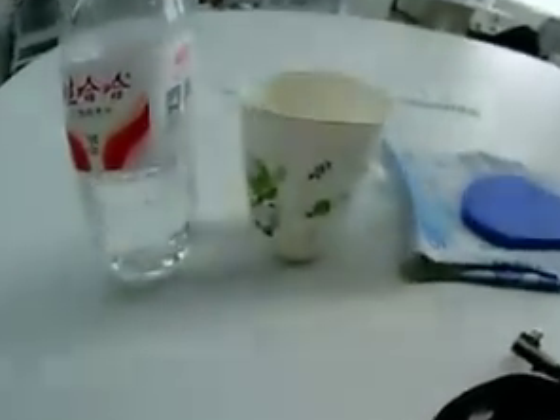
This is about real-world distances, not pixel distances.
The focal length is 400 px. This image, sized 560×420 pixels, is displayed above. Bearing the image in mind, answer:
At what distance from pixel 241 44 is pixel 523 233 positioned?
51.7 cm

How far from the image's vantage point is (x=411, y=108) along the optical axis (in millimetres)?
403

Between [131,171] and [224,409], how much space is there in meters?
0.101

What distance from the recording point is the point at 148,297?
0.628 ft

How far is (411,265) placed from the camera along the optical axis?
0.680ft

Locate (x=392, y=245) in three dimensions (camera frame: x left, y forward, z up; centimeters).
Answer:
(-6.4, 22.1, -2.0)

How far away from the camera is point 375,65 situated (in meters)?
0.536

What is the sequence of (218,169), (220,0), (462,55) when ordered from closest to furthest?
(218,169) → (462,55) → (220,0)

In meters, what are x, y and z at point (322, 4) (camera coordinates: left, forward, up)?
(-0.118, 2.023, 1.130)

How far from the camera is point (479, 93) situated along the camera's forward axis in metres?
0.494

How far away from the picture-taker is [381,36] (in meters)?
0.726

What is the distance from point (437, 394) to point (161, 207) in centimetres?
14.8

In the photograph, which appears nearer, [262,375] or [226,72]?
[262,375]

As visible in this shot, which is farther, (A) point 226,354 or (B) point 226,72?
(B) point 226,72

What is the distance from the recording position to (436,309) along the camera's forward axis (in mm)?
182

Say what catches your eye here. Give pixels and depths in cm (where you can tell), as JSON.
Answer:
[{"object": "wet wipes pack", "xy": [523, 214], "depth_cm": 23.2}, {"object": "white worktop", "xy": [25, 411]}]

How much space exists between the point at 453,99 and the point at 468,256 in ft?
1.035

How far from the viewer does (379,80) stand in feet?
1.551
